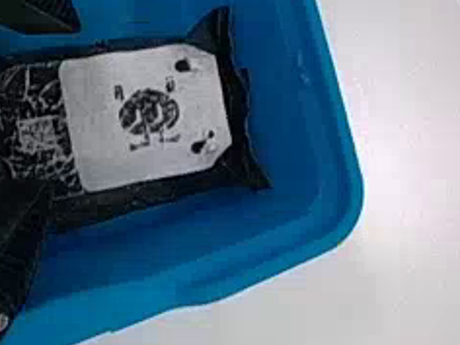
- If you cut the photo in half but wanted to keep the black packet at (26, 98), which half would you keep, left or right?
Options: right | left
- left
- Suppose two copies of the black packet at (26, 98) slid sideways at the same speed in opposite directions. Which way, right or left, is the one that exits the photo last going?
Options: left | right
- right
